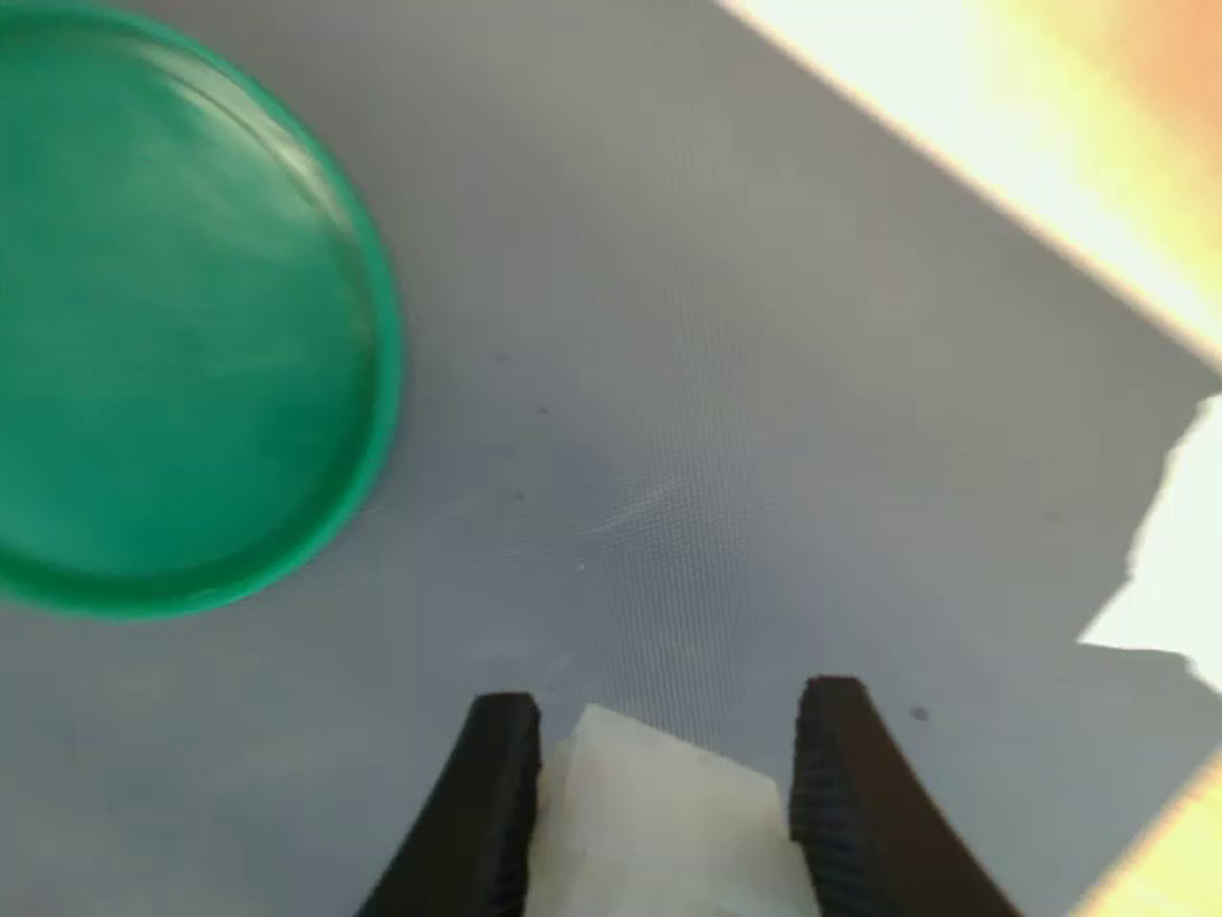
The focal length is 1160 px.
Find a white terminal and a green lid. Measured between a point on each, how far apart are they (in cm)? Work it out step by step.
White terminal: at (659, 828), depth ≈ 10.5 cm
Green lid: at (165, 308), depth ≈ 16.7 cm
Difference across the image ≈ 8.8 cm
Depth difference = 16.7 − 10.5 = 6.2 cm
Total distance = √(difference across the image² + depth difference²) = √(8.8² + 6.2²) = 10.8 cm
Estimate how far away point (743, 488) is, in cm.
18.1
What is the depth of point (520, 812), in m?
0.095
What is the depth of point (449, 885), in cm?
8.5
